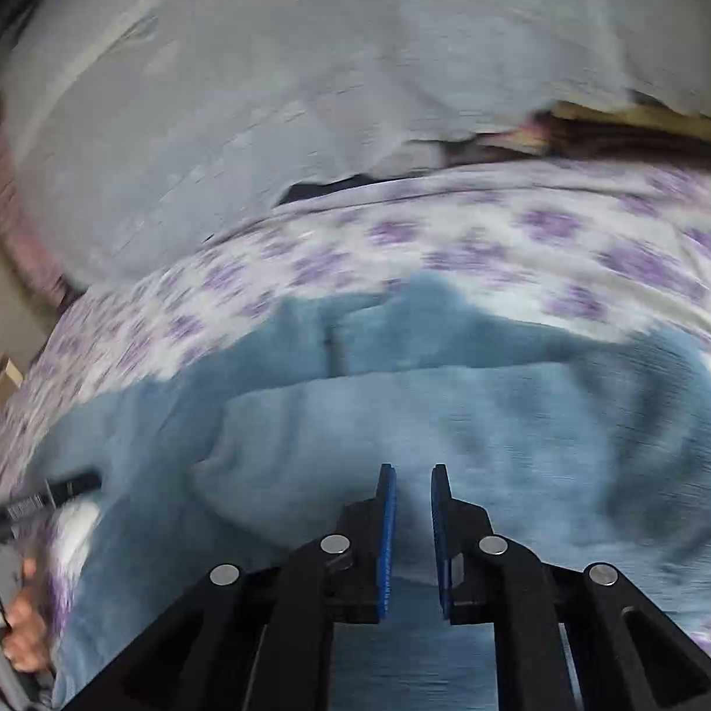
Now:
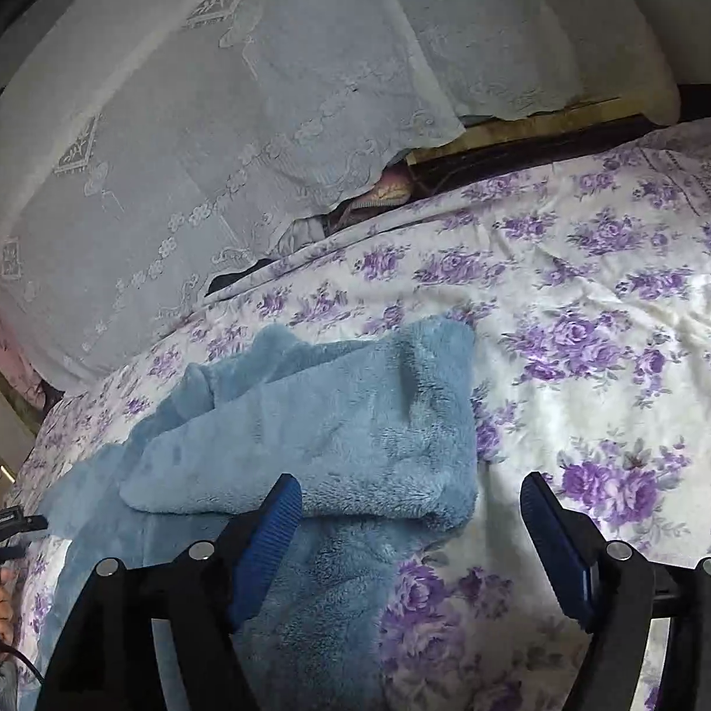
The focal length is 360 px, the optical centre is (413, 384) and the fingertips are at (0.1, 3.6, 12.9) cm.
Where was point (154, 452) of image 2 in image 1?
[246, 422]
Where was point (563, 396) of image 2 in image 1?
out of view
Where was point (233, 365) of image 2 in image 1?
[378, 316]
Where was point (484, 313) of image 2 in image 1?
[710, 347]
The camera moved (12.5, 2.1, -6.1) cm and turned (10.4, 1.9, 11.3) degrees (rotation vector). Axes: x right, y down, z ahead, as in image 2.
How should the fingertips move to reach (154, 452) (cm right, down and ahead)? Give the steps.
In image 1: (246, 422)
Lens distortion: too large to triangulate
Depth by eye ≈ 22.3 cm
Right of the camera ≈ -20.1 cm
Down from the camera ≈ 5.3 cm
From the fingertips = (right, down, depth) - fingertips = (-20.1, 5.3, 22.3) - (0.1, 3.6, 12.9) = (-20.2, 1.7, 9.4) cm
Is that point where the fingertips would close? no
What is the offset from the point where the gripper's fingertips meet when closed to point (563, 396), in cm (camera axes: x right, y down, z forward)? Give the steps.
In image 1: out of view, so can't triangulate
Depth by eye ≈ 16.3 cm
Right of the camera ≈ 7.2 cm
Down from the camera ≈ 0.6 cm
From the fingertips = (right, down, depth) - fingertips = (7.2, 0.6, 16.3) - (0.1, 3.6, 12.9) = (7.1, -3.0, 3.4) cm
Is that point where the fingertips would close? no
